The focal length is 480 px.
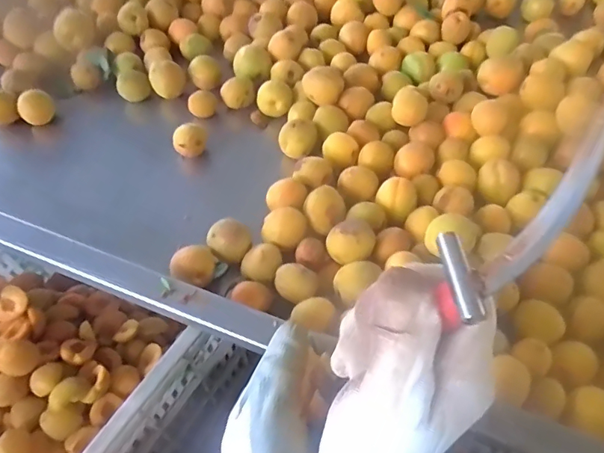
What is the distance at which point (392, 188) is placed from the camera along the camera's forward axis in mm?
457

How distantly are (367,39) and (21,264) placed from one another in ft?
1.97

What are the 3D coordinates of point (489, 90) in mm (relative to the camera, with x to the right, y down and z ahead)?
(212, -153, 539)

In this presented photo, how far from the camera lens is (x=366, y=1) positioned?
63.5 centimetres

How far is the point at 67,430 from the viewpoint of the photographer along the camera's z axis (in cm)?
56.2

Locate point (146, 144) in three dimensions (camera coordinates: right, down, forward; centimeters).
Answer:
(-20.0, -10.5, 61.0)

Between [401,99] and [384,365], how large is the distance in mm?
389

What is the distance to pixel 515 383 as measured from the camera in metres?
0.35

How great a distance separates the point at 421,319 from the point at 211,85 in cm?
49.2

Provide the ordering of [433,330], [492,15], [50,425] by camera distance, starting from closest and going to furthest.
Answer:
[433,330]
[50,425]
[492,15]

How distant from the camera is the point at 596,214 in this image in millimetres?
451

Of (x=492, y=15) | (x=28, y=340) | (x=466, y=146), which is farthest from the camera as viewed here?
(x=492, y=15)

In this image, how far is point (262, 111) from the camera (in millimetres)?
563

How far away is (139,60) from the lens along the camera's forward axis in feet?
2.02

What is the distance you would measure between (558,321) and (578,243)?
0.245 ft

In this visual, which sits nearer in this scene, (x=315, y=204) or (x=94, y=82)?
(x=315, y=204)

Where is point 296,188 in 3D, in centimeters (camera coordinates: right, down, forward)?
(-0.6, -3.8, 46.8)

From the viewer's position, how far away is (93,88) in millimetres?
606

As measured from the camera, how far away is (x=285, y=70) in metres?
0.58

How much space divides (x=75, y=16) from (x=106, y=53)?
2.55 inches

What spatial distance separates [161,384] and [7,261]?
0.33 metres

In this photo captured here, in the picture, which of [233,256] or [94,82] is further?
[94,82]

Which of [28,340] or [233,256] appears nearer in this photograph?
[233,256]
